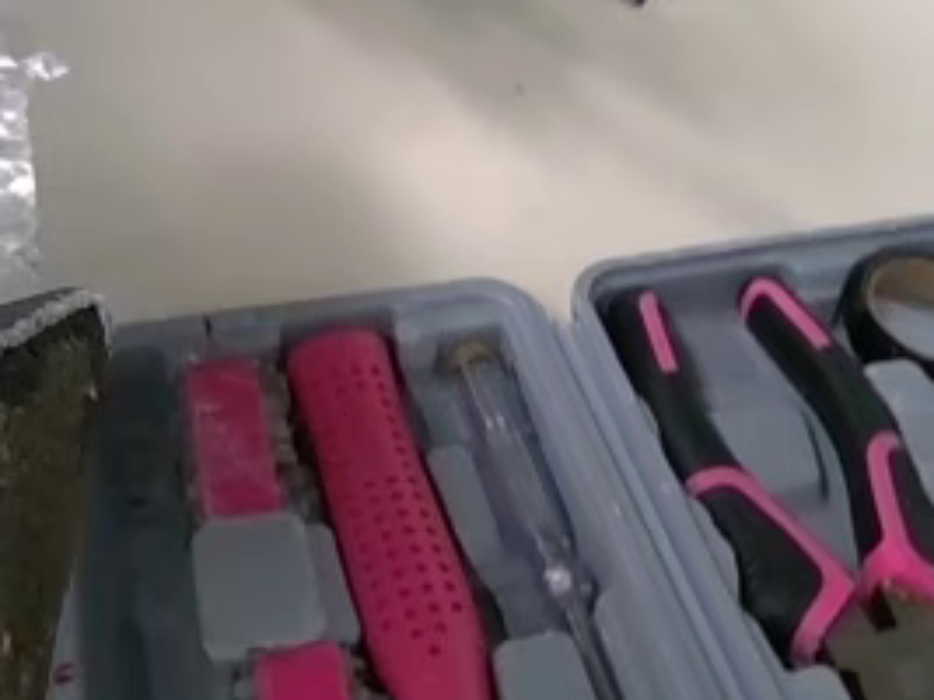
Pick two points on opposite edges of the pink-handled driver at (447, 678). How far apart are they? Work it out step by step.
Actual size ≈ 1.9 cm
Edges: (388, 696), (489, 666)
Apparent size = √((489 - 388)² + (696 - 666)²) = 105 px
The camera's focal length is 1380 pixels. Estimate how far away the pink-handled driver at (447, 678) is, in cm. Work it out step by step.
Distance = focal length · actual size / apparent size = 1380 · 1.9 / 105 = 25.0 cm
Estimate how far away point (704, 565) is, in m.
0.266
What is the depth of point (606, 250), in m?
0.366
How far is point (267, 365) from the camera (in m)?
0.305
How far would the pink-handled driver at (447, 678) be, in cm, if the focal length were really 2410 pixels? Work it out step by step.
Distance = focal length · actual size / apparent size = 2410 · 1.9 / 105 = 43.6 cm
